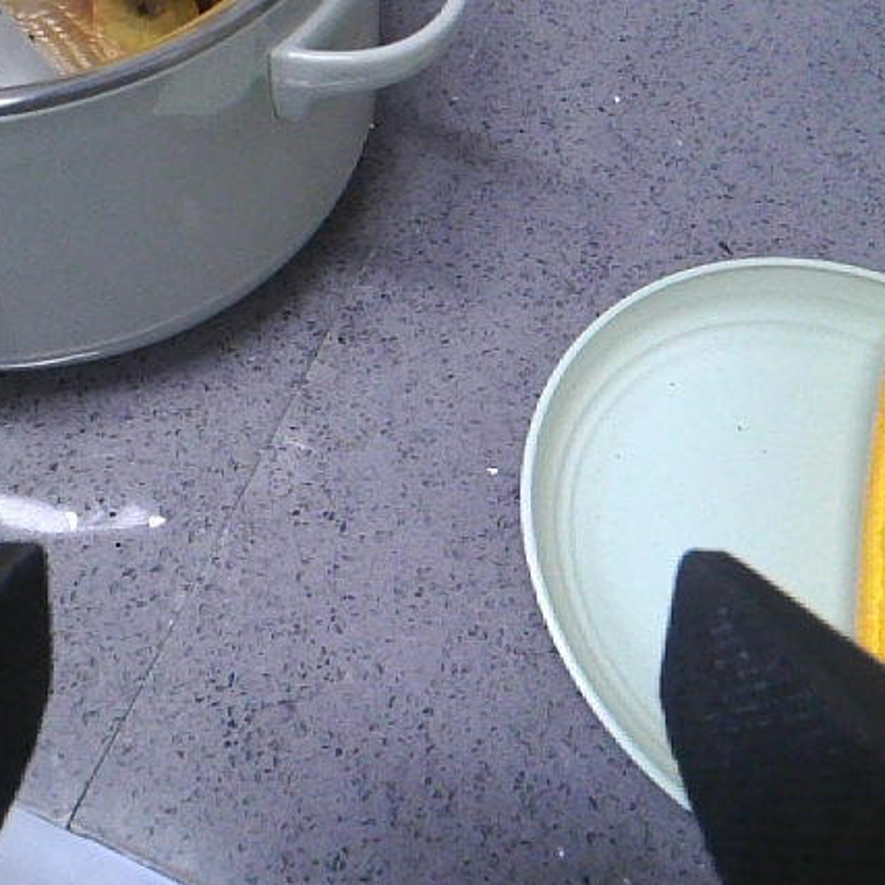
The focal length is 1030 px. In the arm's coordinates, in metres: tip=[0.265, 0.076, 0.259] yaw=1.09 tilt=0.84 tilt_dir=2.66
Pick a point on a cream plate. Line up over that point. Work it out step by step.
Cream plate: pixel (703, 419)
Going straight down, the gripper lands at: (349, 782)
Offset right in the picture ≈ 0.118 m
Offset up in the picture ≈ 0.117 m
Picture right, in the arm's axes = (cos(yaw), sin(yaw)) = (cos(1.09), sin(1.09)) = (0.462, 0.887)
Picture up, in the arm's axes = (-sin(yaw), cos(yaw)) = (-0.887, 0.462)
Move = offset right × picture right + offset up × picture up = 0.118 × (0.462, 0.887) + 0.117 × (-0.887, 0.462) = (-0.049, 0.159) m
Goal = tip + move = (0.265, 0.076) + (-0.049, 0.159) = (0.216, 0.235) m
Distance to move = √((-0.049)² + 0.159²) = 0.166 m
Lined up before moving (within 0.02 m)? 0.166 ≥ 0.02, so no
